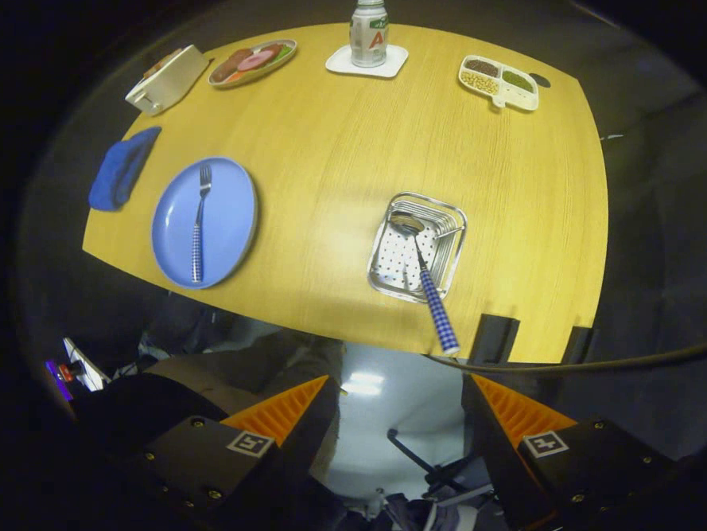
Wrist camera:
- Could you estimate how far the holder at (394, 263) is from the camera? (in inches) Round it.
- It's roughly 12 inches from the lens.
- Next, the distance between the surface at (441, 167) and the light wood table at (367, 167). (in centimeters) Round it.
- Around 10 centimeters, point to point.
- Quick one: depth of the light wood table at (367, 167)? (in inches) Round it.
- The light wood table at (367, 167) sits about 13 inches away.
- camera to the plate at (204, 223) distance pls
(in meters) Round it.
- That's 0.35 meters.
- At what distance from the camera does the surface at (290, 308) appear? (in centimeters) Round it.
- The depth is 34 centimeters.
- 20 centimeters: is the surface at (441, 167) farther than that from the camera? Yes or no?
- yes
